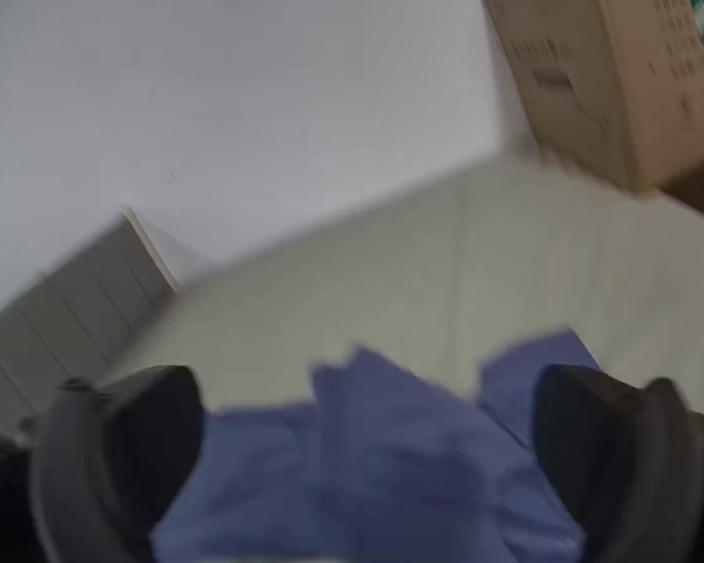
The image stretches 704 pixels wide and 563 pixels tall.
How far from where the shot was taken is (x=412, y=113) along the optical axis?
1032 millimetres

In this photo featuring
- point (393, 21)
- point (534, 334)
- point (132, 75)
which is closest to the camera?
point (534, 334)

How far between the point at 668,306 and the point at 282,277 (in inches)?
35.25

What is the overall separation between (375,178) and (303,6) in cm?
61.2

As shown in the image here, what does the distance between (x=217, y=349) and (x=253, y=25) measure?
96.4 cm

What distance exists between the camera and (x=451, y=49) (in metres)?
0.912

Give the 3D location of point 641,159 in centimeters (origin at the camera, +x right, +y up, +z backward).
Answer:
(53.7, 19.8, -49.5)

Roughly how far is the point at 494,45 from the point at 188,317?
129.6 cm

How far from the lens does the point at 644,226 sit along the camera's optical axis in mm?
475

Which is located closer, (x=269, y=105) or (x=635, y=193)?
(x=635, y=193)

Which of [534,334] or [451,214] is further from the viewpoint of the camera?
[451,214]

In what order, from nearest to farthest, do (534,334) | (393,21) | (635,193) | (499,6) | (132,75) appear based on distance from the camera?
(534,334), (635,193), (499,6), (393,21), (132,75)

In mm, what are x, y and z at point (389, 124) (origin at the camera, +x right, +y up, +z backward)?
(118, 492, -1057)

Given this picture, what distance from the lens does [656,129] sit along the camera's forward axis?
0.459 metres

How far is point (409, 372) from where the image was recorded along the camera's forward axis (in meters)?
0.505

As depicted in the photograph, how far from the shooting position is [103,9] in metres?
0.866

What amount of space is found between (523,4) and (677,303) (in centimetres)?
73.6

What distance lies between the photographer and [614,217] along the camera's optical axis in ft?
1.752

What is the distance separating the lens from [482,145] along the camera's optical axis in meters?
1.067

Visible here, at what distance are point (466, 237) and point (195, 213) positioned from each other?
102.1cm

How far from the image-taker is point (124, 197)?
4.184ft

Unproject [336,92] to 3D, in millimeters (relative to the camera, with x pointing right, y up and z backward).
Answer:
(-53, 585, -1014)
